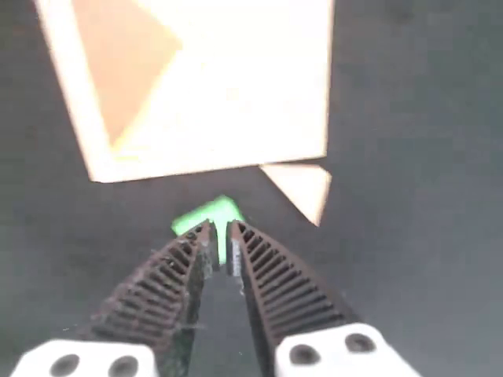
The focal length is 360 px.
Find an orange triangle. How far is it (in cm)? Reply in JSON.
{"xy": [118, 63], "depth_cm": 17.1}
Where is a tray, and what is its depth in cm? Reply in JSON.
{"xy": [212, 163], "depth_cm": 20.2}
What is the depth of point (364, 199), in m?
0.229
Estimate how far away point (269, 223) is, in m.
0.228
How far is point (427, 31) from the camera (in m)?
0.185
